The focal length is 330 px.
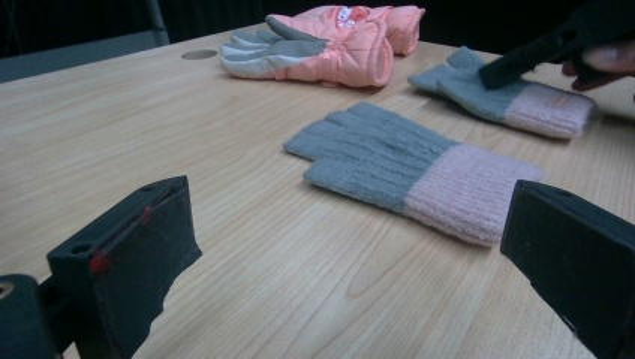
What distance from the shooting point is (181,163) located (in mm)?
235

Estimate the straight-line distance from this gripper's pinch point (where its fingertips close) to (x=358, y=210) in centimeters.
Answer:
8.1

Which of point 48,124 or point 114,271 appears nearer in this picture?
point 114,271

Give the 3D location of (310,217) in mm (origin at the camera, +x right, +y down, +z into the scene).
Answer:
(-4, 22, 188)

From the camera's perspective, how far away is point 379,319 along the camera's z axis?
0.14 meters

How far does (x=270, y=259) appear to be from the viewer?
164mm

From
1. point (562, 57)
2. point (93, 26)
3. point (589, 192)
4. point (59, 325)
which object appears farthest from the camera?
point (93, 26)

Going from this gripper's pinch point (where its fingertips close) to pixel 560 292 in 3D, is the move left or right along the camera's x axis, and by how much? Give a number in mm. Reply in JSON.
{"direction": "right", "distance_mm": 45}

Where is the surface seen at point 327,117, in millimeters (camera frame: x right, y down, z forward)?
(8, -52, 269)

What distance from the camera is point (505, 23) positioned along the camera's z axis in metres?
0.51

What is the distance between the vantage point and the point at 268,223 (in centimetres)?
18.5

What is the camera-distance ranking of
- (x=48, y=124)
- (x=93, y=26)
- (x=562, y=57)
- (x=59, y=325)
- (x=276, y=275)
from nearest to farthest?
(x=59, y=325)
(x=276, y=275)
(x=562, y=57)
(x=48, y=124)
(x=93, y=26)

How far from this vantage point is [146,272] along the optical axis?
0.241 ft

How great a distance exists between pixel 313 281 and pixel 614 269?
113mm

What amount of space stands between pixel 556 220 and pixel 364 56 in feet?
0.88

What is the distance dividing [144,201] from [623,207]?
251 mm

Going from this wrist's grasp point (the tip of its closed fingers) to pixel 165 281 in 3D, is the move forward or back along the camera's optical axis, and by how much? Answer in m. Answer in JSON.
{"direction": "back", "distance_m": 0.032}

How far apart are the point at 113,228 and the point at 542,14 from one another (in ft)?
1.98

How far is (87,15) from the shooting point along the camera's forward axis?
1518 mm

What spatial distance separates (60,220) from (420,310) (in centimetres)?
20.3

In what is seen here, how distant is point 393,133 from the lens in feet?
0.80

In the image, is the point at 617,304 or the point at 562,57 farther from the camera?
the point at 562,57

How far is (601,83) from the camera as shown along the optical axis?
0.842 ft

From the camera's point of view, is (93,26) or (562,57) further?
(93,26)

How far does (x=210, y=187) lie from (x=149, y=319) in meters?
0.14

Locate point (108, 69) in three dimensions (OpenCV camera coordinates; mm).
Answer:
(-267, -141, 413)

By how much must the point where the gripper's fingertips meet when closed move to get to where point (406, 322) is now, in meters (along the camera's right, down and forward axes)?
(0.028, 0.053, 0.023)
